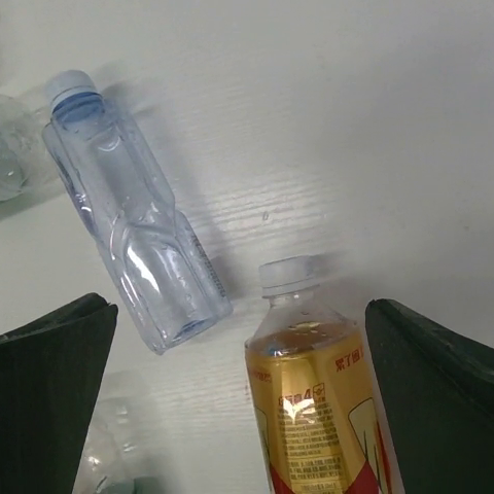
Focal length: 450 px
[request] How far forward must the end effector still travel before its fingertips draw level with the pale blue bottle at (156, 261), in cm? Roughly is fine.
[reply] Roughly 9 centimeters
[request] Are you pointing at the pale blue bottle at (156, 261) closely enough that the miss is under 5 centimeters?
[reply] No
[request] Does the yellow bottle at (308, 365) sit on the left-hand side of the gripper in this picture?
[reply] No
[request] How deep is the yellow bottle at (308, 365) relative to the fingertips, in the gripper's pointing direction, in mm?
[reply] Roughly 11 millimeters
